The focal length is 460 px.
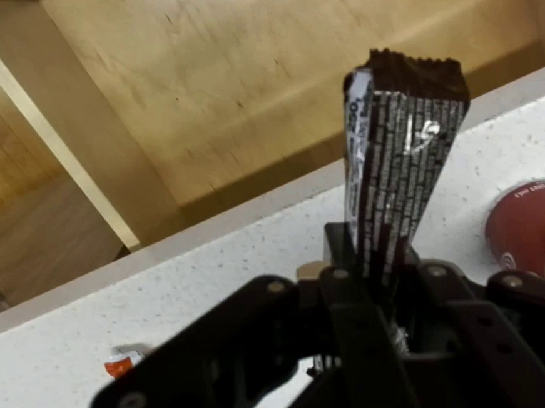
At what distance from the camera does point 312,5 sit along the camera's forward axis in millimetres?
355

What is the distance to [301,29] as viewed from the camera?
1.194ft

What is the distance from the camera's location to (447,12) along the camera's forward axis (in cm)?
35.0

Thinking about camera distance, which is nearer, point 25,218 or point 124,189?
point 124,189

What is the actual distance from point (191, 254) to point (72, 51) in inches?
8.66

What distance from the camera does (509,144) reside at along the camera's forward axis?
0.783 feet

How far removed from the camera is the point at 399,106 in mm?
114

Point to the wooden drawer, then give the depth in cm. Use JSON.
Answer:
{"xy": [276, 79], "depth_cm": 38.4}

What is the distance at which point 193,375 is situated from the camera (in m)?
0.090

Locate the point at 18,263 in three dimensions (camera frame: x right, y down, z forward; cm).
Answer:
(-31.8, 7.4, 57.8)

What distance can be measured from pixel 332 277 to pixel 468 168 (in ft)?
0.515

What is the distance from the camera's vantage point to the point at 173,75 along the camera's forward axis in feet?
1.277

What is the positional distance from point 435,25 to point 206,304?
0.273 m

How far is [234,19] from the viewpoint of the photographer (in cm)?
36.4

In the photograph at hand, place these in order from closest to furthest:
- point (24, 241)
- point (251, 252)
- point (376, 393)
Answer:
point (376, 393) < point (251, 252) < point (24, 241)

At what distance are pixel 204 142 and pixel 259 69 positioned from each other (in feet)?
0.274

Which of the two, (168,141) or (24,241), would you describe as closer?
(168,141)

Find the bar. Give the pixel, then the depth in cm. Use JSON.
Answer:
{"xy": [399, 165], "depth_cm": 12.1}

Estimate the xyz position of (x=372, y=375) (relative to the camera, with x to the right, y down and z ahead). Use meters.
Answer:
(0.018, 0.030, 0.080)
